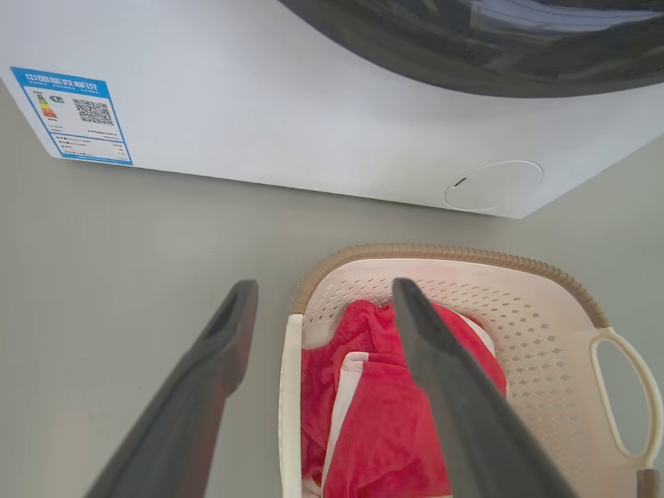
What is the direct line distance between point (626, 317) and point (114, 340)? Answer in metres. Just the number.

0.637

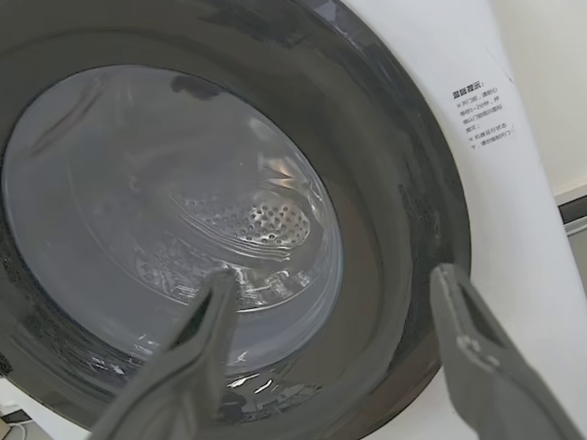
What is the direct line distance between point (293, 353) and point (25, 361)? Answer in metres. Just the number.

0.253

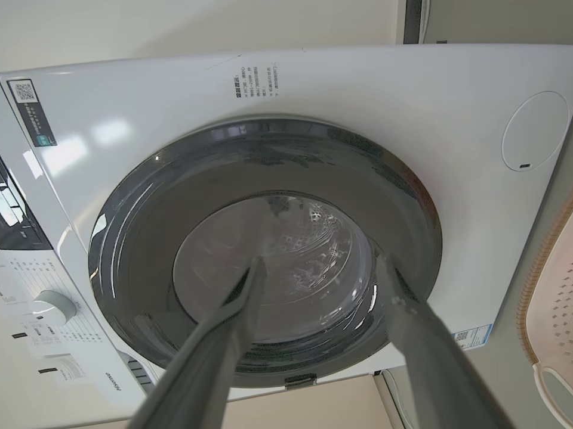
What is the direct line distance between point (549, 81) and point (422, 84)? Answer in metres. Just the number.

0.146

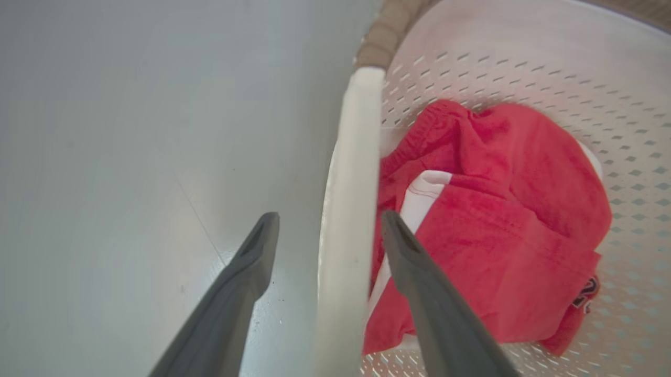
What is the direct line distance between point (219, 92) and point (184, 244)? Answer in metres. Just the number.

0.130

